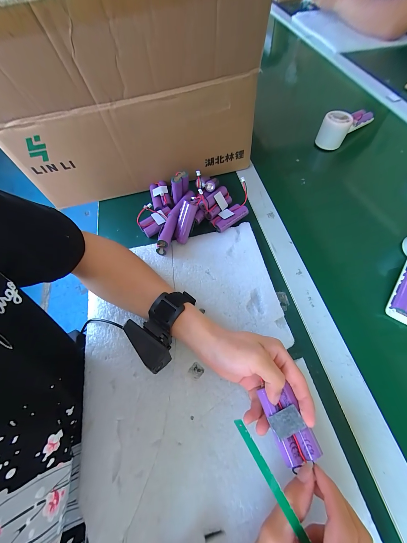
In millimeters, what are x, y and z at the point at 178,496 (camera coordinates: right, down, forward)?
(-26, 230, 213)

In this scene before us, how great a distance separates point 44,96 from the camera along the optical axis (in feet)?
0.88

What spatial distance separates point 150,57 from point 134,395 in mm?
410

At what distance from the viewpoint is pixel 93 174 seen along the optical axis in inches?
14.71

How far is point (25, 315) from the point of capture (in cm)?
22.0

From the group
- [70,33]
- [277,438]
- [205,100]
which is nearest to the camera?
[277,438]

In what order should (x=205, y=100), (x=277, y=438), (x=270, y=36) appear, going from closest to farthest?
(x=277, y=438), (x=205, y=100), (x=270, y=36)

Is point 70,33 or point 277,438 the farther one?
point 70,33

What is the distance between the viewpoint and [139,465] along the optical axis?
0.744 feet

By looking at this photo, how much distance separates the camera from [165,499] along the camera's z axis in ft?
0.70

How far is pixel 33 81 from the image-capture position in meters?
0.25

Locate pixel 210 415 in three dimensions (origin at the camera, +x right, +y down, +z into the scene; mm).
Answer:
(9, 169, 245)

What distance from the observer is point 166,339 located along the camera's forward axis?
0.834ft

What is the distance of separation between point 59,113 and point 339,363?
0.50 metres

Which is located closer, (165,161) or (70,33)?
(70,33)

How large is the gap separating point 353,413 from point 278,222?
295mm

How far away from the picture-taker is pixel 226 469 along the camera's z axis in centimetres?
22.0

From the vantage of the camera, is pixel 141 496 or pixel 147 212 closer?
pixel 141 496

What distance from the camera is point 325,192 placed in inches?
23.37

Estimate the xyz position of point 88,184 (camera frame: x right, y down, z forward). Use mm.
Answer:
(-211, -161, 388)

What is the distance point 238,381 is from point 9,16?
436 millimetres

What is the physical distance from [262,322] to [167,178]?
32.4 centimetres

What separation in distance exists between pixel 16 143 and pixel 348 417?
57.7 cm
